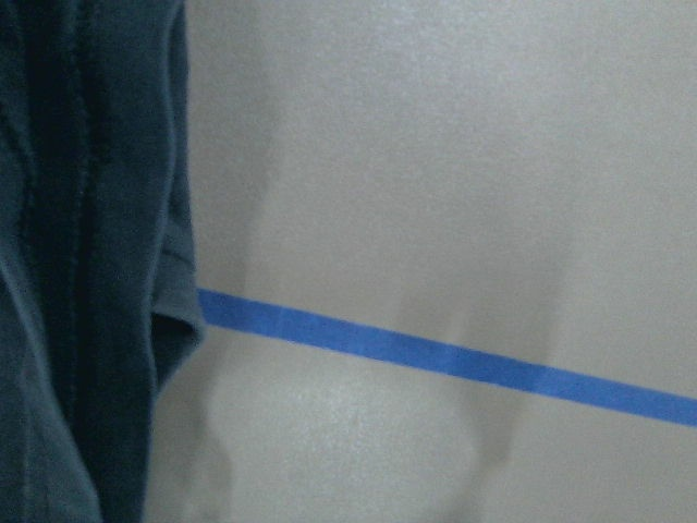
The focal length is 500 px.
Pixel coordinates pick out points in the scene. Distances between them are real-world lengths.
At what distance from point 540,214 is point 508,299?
0.091 feet

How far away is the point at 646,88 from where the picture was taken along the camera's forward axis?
0.15 metres

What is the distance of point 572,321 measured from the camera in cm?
16.2

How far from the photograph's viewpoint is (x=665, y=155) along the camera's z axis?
0.16 meters

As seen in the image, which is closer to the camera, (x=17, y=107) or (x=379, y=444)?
(x=17, y=107)

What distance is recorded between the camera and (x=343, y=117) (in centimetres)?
13.8

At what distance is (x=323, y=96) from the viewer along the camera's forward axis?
0.14 meters

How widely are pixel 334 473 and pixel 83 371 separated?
0.260 ft

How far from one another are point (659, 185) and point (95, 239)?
0.538 ft

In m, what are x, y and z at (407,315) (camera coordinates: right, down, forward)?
(0.017, 0.017, 0.152)

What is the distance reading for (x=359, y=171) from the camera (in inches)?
5.57

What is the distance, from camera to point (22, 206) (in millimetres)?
119

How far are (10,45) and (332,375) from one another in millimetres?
116

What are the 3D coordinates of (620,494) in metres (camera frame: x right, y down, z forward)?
(0.095, 0.083, 0.177)

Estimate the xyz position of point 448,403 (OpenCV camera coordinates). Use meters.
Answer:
(0.031, 0.045, 0.159)

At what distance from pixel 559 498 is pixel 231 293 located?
0.13 metres

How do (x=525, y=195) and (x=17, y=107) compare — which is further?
(x=525, y=195)

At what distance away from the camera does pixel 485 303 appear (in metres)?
0.15

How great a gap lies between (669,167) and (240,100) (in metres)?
0.13

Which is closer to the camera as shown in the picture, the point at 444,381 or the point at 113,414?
the point at 113,414

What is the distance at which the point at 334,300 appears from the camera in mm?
147
